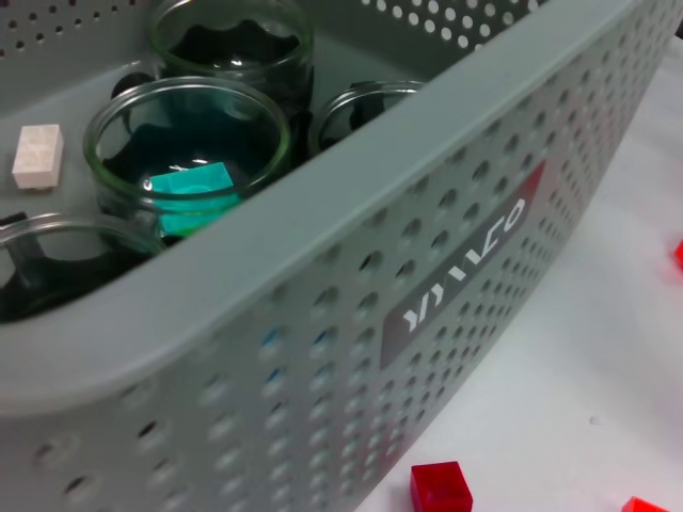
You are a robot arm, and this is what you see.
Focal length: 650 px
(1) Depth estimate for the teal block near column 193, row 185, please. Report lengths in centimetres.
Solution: Close to 27.0 centimetres.
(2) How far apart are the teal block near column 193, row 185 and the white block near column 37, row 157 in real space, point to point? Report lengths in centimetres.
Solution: Around 7.3 centimetres.
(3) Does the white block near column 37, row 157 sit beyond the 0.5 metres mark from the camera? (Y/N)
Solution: N
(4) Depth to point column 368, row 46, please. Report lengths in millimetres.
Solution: 358 millimetres or so.
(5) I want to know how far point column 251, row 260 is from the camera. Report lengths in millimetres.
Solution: Depth: 68 millimetres.
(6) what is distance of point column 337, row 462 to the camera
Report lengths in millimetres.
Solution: I'd say 150 millimetres.
